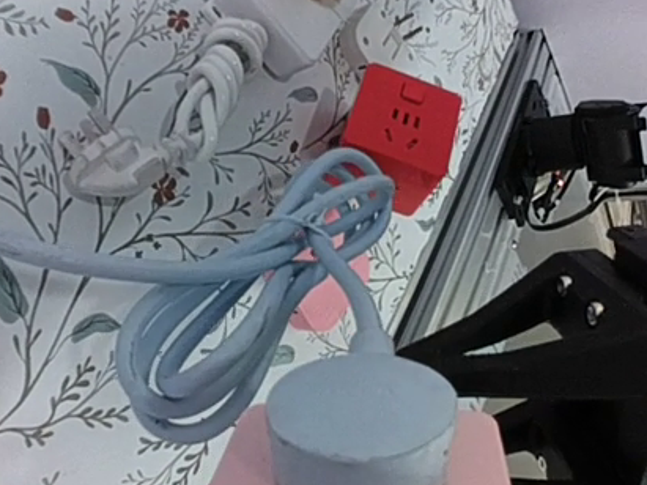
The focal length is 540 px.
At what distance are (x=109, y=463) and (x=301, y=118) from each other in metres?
0.217

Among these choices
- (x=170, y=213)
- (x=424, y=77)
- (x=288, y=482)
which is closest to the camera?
(x=288, y=482)

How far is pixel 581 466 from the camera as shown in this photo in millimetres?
163

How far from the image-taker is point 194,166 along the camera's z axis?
259 mm

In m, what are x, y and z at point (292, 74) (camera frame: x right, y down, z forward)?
(-0.019, -0.097, 0.301)

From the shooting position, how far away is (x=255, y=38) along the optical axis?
256 millimetres

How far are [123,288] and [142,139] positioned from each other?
0.069 m

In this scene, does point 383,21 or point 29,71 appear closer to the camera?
point 29,71

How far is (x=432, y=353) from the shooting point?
15.4cm

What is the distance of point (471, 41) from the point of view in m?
0.495

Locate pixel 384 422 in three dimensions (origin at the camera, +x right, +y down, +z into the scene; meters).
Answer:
(0.010, 0.031, 0.088)

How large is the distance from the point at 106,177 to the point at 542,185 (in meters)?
0.486

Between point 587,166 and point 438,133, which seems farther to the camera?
point 587,166

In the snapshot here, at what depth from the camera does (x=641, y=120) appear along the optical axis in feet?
1.472

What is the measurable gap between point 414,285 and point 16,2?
0.322 meters

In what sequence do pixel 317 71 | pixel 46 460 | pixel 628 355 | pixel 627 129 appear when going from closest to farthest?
pixel 628 355 < pixel 46 460 < pixel 317 71 < pixel 627 129

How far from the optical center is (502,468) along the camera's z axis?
9.5 centimetres

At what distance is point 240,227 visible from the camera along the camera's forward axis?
0.916 feet

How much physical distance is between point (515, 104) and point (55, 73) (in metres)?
0.485

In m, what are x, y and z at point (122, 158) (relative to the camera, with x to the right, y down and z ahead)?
(-0.091, -0.038, 0.231)

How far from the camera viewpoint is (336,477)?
0.080 m

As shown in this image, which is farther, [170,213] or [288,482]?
[170,213]

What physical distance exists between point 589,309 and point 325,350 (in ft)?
0.640
